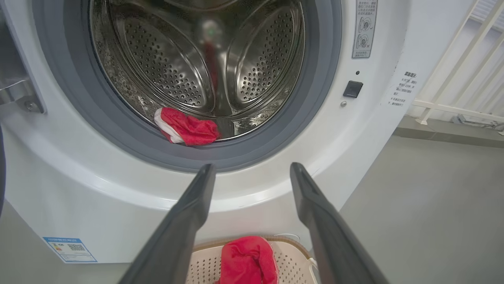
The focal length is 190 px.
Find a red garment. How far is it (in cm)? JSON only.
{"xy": [249, 267], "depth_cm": 34.2}
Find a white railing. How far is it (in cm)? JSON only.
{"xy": [462, 91], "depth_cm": 114.6}
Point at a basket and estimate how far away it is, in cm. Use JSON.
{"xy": [296, 263], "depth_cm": 40.3}
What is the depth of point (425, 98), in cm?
118.6
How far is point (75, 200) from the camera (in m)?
0.282
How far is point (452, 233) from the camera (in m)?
0.640
